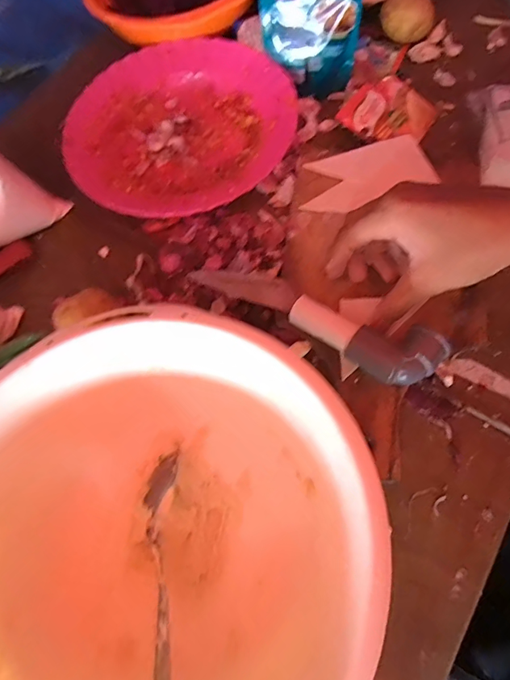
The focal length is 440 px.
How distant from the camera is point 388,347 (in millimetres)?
301

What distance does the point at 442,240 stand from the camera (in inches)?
10.43

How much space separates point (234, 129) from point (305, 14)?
0.12 meters

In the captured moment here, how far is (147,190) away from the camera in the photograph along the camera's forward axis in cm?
41.9

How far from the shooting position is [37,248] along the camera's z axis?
429 mm

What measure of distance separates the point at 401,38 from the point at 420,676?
0.57m

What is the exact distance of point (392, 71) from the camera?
45.1cm

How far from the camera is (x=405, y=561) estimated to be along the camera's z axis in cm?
28.5

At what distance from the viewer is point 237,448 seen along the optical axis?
1.042 ft

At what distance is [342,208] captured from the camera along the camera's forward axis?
0.38 meters

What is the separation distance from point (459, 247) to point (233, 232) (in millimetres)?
202

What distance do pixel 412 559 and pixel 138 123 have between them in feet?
1.54

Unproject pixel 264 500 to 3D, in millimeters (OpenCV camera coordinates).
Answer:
(7, 111, 308)

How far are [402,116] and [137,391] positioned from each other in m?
0.36

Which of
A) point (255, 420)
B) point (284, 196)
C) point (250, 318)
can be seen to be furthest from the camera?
point (284, 196)

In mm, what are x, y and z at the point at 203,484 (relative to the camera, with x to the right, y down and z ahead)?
(-35, 100, 311)

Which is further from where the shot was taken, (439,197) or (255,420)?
(255,420)

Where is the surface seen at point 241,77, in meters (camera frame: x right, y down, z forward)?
(-0.012, -0.267, 0.455)

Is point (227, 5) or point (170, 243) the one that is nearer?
point (170, 243)

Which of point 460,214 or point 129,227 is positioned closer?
point 460,214

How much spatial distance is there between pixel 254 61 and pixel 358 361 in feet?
1.10

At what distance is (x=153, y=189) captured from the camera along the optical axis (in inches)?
16.54

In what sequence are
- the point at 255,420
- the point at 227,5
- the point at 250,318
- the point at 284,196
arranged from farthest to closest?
the point at 227,5 → the point at 284,196 → the point at 250,318 → the point at 255,420
